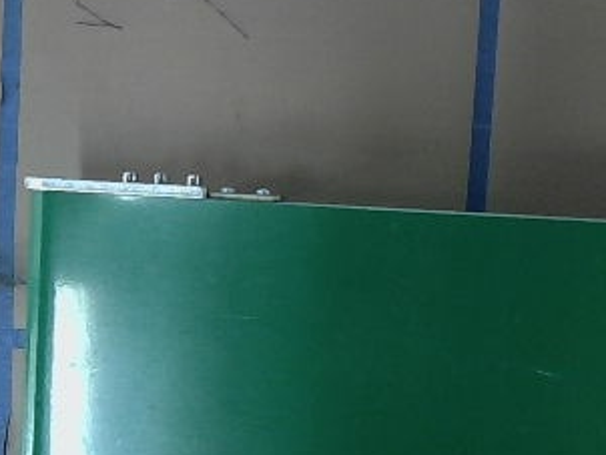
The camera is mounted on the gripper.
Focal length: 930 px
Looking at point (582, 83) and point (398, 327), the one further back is point (582, 83).
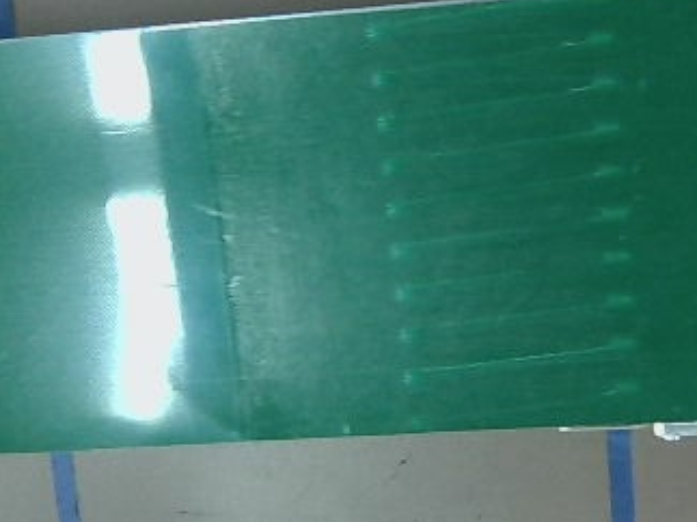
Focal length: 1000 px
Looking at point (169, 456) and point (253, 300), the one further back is point (169, 456).
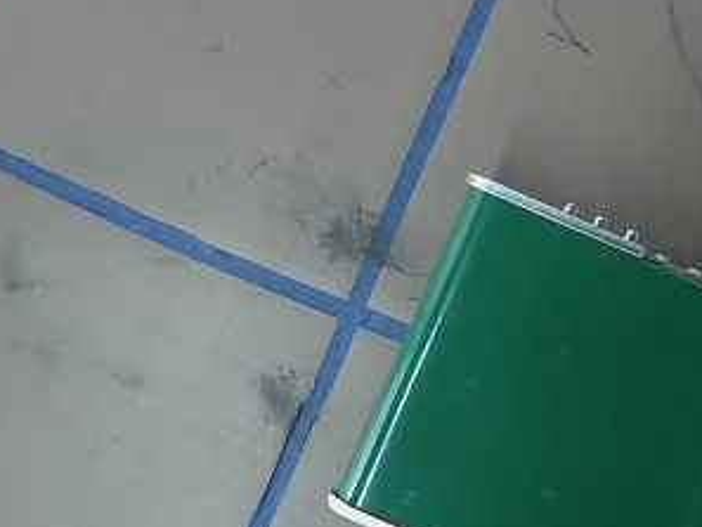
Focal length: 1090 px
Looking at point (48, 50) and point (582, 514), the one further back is point (48, 50).
